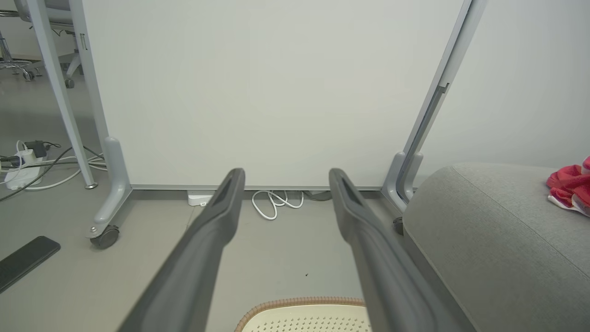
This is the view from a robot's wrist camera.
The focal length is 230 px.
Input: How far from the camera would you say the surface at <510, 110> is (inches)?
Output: 32.0in.
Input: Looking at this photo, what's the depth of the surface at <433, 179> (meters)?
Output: 0.603m.
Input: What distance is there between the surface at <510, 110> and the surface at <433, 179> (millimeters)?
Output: 543mm.
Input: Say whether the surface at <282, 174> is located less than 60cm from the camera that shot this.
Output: No.
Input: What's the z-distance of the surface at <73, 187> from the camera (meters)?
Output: 0.768m.
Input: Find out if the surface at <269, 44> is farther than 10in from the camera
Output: Yes.
